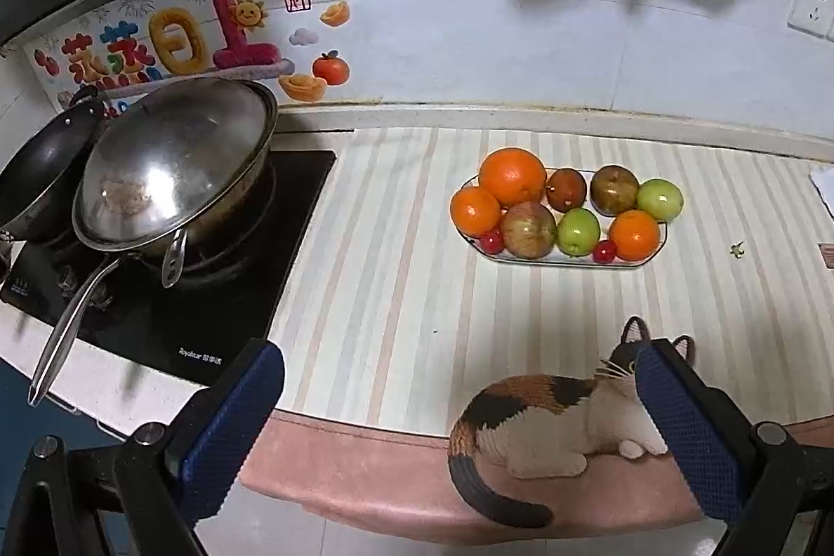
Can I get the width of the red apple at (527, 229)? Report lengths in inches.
Approximately 2.5 inches.

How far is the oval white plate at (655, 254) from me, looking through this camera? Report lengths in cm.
Approximately 51.2 centimeters.

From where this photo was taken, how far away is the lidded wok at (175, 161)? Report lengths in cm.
Approximately 41.1 centimeters.

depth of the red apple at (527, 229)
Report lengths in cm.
Approximately 47.6 centimeters.

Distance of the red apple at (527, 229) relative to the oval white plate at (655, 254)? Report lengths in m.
Approximately 0.185 meters.

